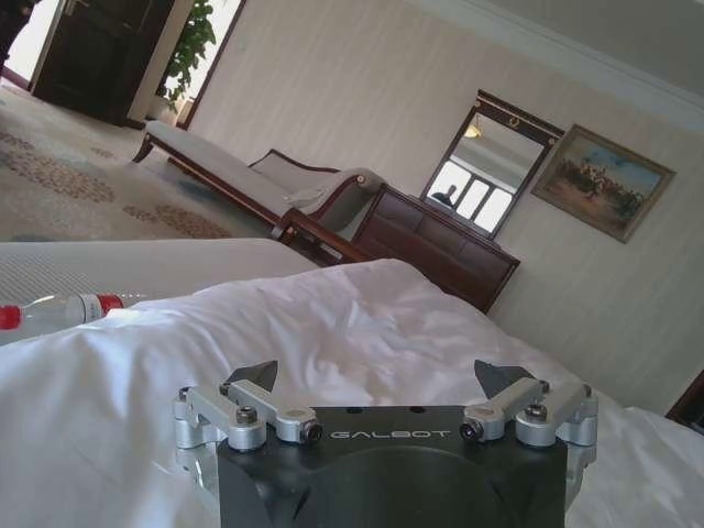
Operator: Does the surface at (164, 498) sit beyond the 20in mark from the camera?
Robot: no
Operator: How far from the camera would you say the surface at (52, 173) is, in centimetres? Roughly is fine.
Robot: 233cm
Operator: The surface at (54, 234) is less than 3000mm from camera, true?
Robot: yes
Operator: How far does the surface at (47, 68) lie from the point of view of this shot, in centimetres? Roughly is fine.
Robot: 355cm
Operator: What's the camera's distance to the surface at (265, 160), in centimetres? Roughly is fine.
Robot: 377cm
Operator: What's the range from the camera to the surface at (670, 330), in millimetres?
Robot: 3136mm
